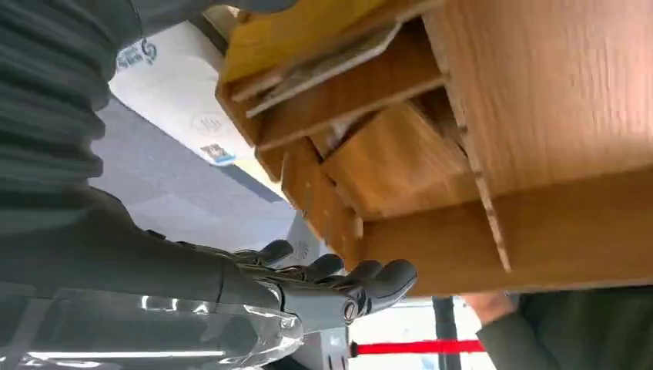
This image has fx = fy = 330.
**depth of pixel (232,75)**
15.5 centimeters.

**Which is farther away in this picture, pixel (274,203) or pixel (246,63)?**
Pixel (274,203).

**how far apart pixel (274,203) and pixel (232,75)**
194.5 centimeters.

